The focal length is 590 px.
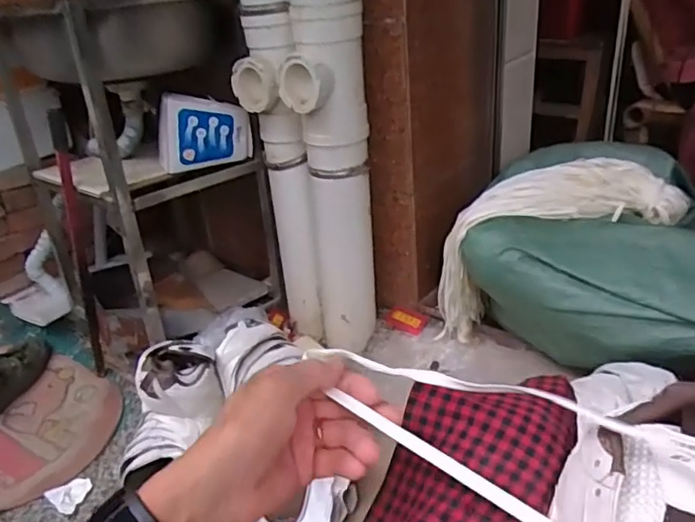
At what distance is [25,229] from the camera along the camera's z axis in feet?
4.903

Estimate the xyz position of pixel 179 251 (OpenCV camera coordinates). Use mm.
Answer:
(-455, -25, 1586)

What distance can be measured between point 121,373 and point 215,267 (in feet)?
1.215

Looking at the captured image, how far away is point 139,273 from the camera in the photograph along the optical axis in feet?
3.730

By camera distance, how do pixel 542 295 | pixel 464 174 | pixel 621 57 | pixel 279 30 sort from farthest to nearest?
pixel 621 57 > pixel 464 174 > pixel 279 30 > pixel 542 295

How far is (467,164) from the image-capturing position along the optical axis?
3.898ft

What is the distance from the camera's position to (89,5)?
37.01 inches

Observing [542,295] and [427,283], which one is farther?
[427,283]

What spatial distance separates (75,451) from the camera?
1.096 m

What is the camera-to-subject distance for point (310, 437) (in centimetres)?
37.5

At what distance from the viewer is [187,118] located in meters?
1.109

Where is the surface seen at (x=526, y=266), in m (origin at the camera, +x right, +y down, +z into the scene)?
(0.264, 0.009, 0.886)

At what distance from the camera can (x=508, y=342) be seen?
44.03 inches

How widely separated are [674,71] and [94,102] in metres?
1.116

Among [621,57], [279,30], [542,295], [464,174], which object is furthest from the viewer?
[621,57]

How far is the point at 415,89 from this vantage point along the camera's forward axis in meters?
1.044

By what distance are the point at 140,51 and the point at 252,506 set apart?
947 mm

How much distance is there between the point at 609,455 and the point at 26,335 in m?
1.441

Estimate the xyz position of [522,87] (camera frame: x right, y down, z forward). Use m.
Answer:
(0.401, -0.398, 1.398)

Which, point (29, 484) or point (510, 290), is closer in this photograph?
point (510, 290)

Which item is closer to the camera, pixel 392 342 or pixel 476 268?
pixel 476 268

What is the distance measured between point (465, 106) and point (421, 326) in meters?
0.437

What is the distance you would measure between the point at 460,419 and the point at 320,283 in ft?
2.725
